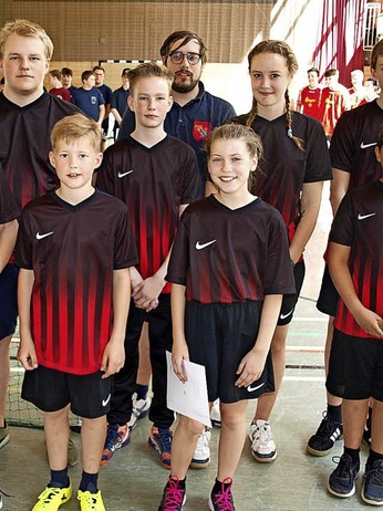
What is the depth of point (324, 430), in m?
3.693
